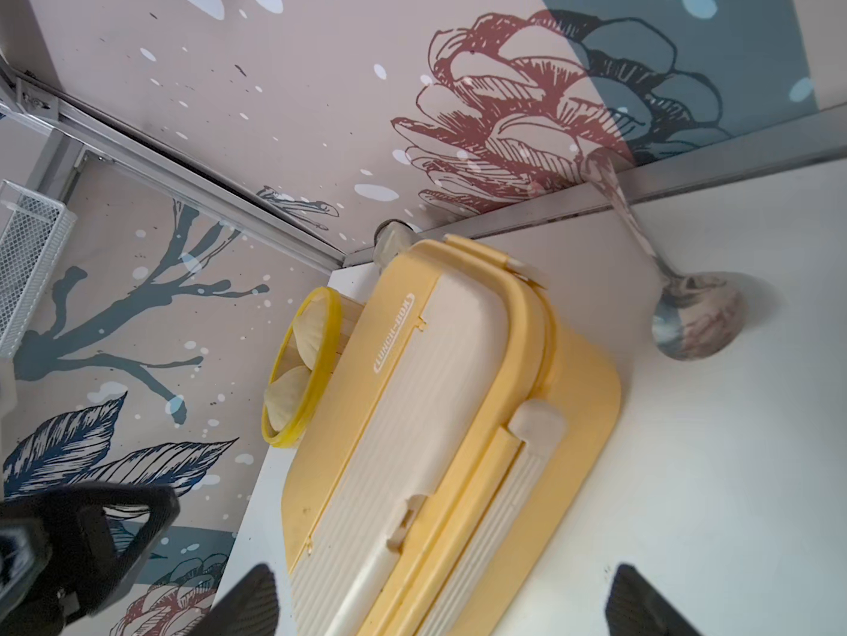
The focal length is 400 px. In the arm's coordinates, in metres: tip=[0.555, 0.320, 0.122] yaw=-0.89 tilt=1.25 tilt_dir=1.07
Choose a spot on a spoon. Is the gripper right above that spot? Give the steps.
Spoon: at (702, 308)
Spot straight below the gripper: (655, 615)
Offset right in the image: about 0.056 m
Offset up in the image: about 0.100 m
Image right, in the arm's axes = (cos(yaw), sin(yaw)) = (cos(-0.89), sin(-0.89)) = (0.629, -0.777)
Image up, in the arm's axes = (-sin(yaw), cos(yaw)) = (0.777, 0.629)
Move = offset right * image right + offset up * image up = 0.056 * (0.629, -0.777) + 0.100 * (0.777, 0.629) = (0.113, 0.019) m
Target = tip + move = (0.555, 0.320) + (0.113, 0.019) = (0.668, 0.339) m
Distance to move = sqrt(0.113^2 + 0.019^2) = 0.115 m
Lined up (within 0.02 m)? 0.115 >= 0.02, so no
